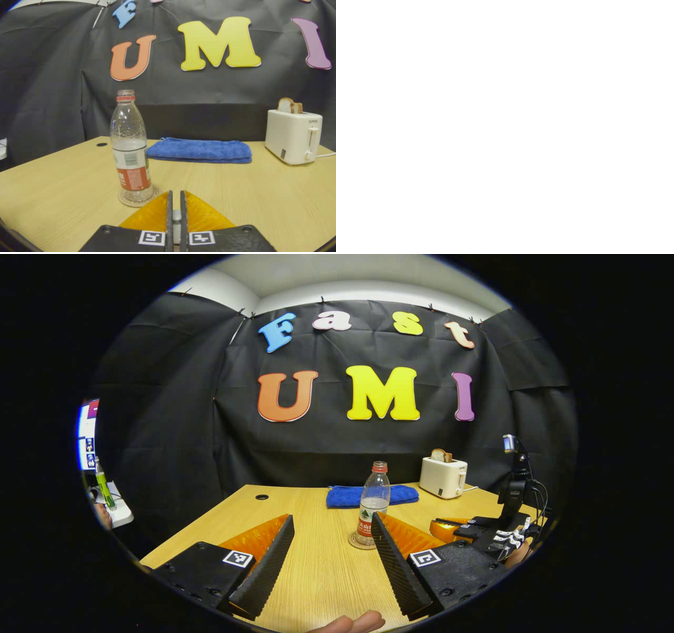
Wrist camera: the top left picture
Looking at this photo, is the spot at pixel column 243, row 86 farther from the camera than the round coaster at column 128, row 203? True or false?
true
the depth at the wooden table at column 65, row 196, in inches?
10 inches
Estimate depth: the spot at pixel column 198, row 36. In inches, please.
24 inches
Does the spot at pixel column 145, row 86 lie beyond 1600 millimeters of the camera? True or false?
false
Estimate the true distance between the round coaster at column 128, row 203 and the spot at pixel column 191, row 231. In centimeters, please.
22 centimeters
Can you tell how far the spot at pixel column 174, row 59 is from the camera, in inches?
27 inches
